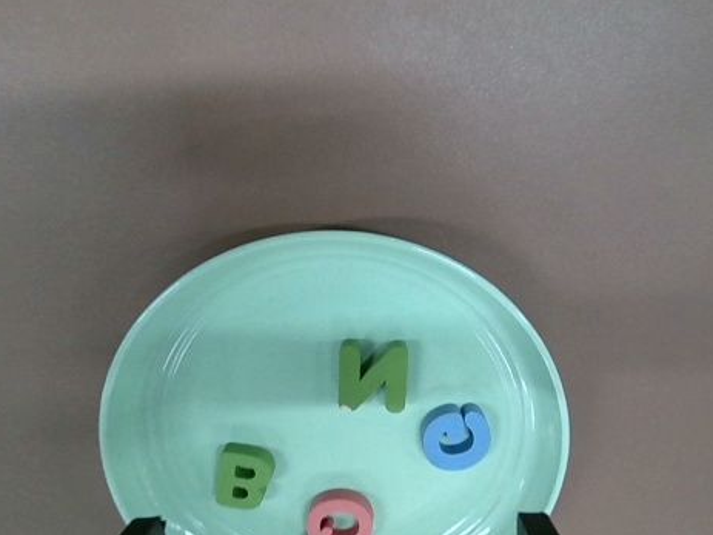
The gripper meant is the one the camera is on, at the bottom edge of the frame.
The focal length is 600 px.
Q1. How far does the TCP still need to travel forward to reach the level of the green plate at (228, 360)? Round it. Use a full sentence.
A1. Projected onto the approach axis, the distance from the fingertips to the green plate at (228, 360) comes to 10 cm.

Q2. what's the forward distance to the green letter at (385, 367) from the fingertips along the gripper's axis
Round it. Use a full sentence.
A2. Along where the gripper points, the separation between its tips and the green letter at (385, 367) is 10 cm.

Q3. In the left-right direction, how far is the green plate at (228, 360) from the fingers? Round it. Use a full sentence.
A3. Lining my fingers up with the green plate at (228, 360) takes a sideways move of 5 cm left.

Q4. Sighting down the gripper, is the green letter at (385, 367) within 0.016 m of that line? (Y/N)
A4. N

